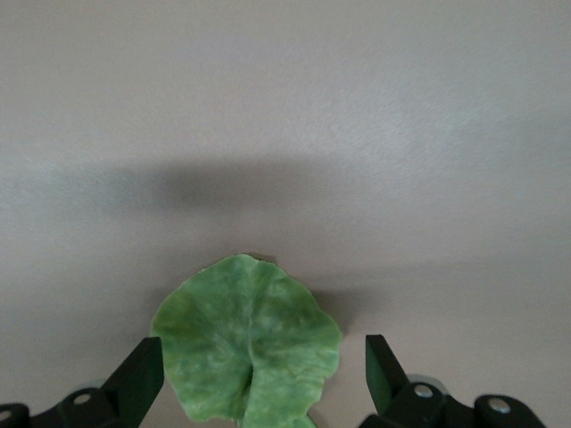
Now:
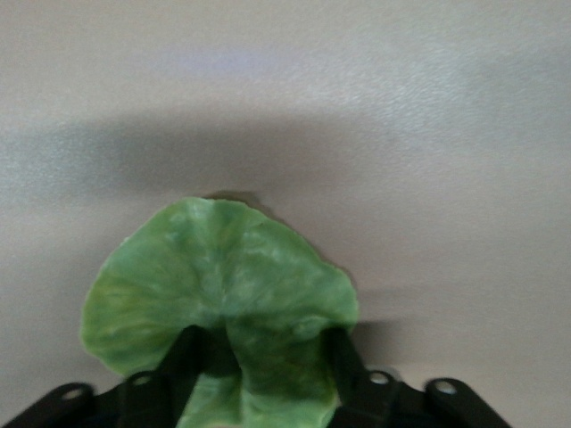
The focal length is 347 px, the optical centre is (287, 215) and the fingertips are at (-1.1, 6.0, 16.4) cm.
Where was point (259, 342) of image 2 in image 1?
[270, 355]
